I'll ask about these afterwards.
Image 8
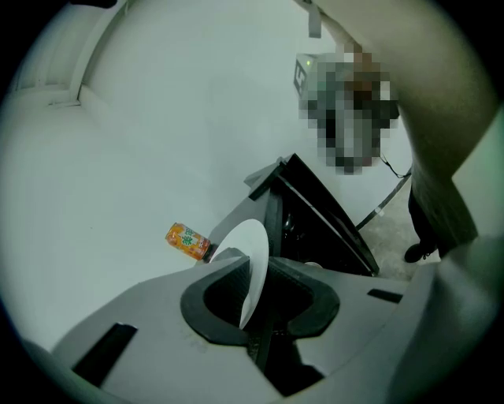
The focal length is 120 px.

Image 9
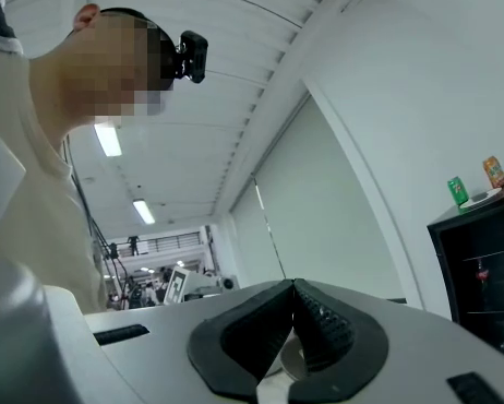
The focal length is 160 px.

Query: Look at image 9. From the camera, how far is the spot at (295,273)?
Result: Approximately 186.0 cm
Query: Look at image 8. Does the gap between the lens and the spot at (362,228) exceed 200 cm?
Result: Nope
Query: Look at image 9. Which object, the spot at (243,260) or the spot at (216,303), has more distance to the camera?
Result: The spot at (243,260)
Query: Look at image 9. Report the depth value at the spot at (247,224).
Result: Approximately 308.5 cm
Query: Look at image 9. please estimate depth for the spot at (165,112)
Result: Approximately 173.7 cm
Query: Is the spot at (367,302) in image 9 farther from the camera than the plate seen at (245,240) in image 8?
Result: Nope
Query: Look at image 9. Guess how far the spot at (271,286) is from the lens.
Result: Approximately 9.7 cm
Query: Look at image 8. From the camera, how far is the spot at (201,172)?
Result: Approximately 58.3 cm
